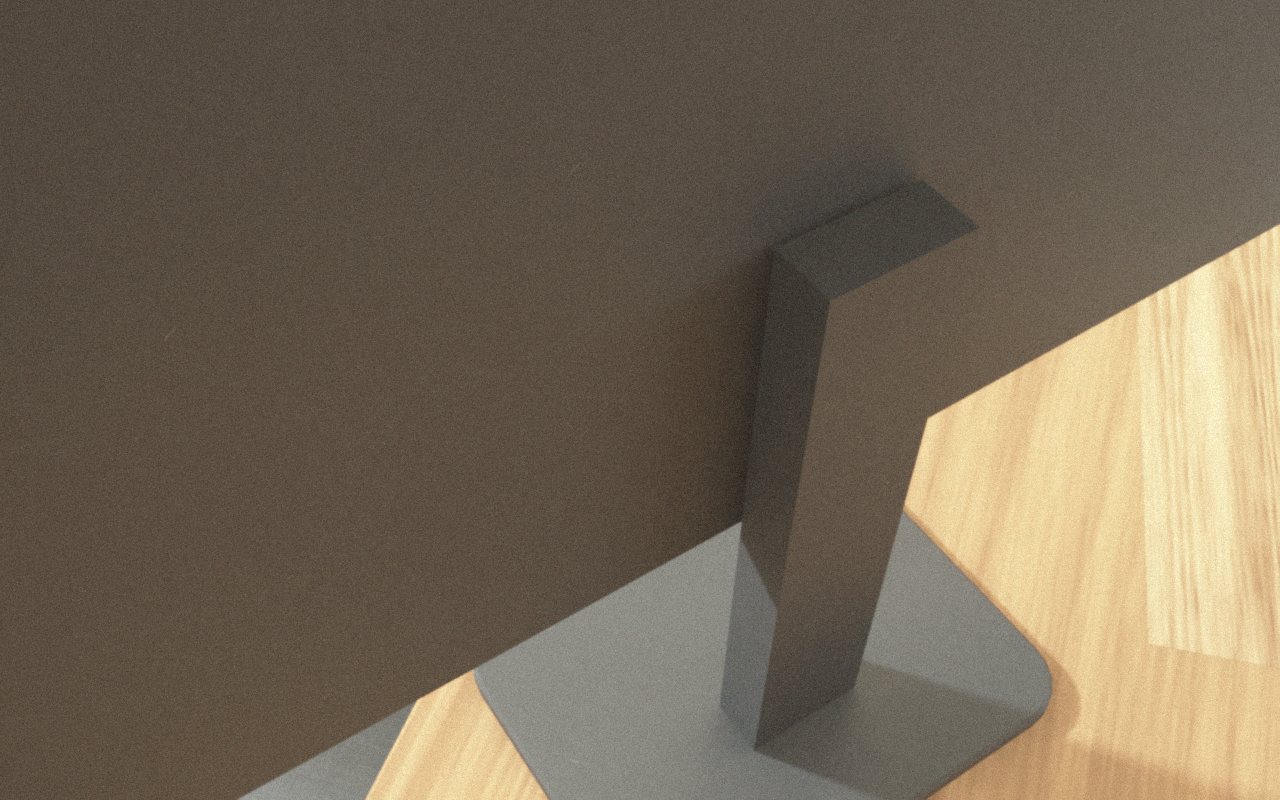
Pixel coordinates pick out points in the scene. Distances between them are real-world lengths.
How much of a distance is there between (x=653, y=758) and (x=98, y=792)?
255 millimetres

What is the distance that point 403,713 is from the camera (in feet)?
4.21

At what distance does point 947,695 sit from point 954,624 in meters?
0.04

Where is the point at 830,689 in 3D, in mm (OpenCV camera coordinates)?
(81, 124, 575)

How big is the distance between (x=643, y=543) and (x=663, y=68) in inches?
7.47

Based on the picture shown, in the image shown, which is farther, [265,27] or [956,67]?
[956,67]

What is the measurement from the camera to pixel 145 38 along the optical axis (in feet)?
0.76

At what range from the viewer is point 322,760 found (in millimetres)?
1251

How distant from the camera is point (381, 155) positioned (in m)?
0.28

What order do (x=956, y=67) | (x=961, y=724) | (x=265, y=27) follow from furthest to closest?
(x=961, y=724)
(x=956, y=67)
(x=265, y=27)

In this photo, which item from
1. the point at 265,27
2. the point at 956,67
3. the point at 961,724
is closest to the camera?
the point at 265,27

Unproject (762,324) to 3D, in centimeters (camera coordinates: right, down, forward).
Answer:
(3.7, -2.3, 40.5)

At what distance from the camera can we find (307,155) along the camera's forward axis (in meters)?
0.27

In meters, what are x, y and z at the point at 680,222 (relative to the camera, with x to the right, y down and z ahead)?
(0.011, -0.046, 0.350)

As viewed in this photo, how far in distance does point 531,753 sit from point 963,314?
0.26m

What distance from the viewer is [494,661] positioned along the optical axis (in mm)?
597

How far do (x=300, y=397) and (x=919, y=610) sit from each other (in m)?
0.38

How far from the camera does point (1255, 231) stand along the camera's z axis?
58.0 cm

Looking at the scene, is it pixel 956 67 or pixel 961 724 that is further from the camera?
pixel 961 724

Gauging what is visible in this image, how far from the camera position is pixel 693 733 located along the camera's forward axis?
576 millimetres

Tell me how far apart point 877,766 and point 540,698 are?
14.7 cm

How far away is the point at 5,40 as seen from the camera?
219mm

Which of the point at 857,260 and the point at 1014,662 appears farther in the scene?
the point at 1014,662
